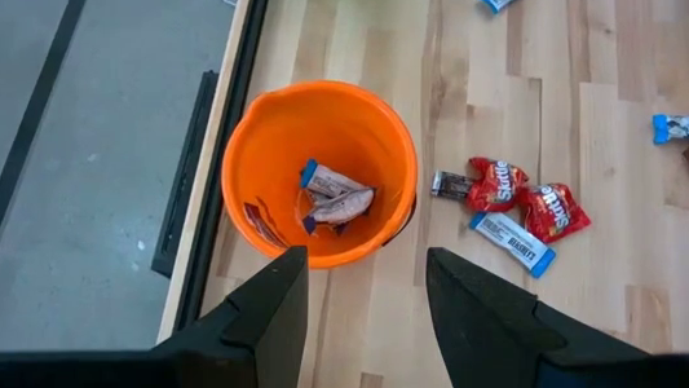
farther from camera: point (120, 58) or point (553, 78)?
It would be point (120, 58).
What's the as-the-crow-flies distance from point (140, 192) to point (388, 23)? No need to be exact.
That's roughly 4 feet.
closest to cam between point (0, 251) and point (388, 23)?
It looks like point (388, 23) is nearer.
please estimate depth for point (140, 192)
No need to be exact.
The depth is 5 feet.
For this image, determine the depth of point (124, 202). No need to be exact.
Its depth is about 5 feet.
